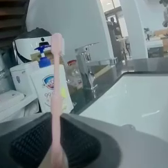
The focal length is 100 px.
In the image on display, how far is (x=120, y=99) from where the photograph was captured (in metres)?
0.371

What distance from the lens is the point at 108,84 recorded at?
443 millimetres

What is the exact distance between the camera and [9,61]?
1461 millimetres

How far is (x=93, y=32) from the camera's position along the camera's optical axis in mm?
1015

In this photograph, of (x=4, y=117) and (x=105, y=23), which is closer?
(x=4, y=117)

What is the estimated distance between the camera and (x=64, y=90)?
0.268 metres

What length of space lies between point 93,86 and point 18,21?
205.2cm

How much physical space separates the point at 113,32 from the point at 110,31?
0.108 meters

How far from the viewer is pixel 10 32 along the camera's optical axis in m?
1.569

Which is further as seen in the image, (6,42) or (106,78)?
(6,42)

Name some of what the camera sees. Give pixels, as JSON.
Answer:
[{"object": "pink toothbrush", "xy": [57, 94]}]

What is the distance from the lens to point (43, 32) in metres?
1.143

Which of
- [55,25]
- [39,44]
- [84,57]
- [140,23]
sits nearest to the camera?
[84,57]

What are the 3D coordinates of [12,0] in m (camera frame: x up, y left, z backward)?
(1.282, 1.073, -1.035)

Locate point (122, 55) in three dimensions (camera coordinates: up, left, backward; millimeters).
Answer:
(496, -709, -1870)

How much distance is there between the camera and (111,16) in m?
5.338

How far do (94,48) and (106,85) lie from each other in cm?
75.6

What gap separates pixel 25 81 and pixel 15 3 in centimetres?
146.9
